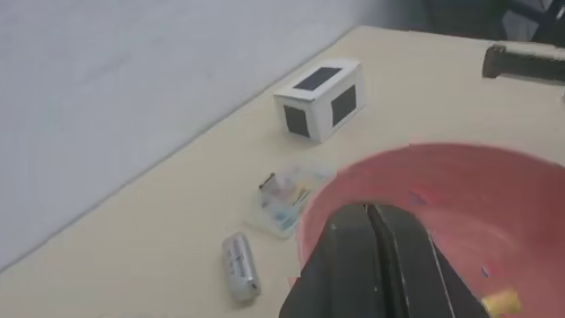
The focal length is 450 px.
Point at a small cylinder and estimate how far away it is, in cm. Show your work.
Position in the image: (241, 267)
Edge pixels: (224, 273), (254, 265)
Size in pixels = √((254 − 224)² + (273 − 265)²) = 31 px
Real size ≈ 2.9 cm
Depth = focal length × real size / size in pixels = 450 × 2.9 / 31 = 42.1 cm
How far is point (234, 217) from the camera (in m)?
0.473
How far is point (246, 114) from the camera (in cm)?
67.6
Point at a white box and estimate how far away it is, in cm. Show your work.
Position in the image: (322, 100)
Edge pixels: (285, 127), (361, 74)
Size in pixels = √((361 − 285)² + (127 − 74)²) = 93 px
Real size ≈ 12.1 cm
Depth = focal length × real size / size in pixels = 450 × 12.1 / 93 = 58.5 cm
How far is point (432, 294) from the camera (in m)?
0.064
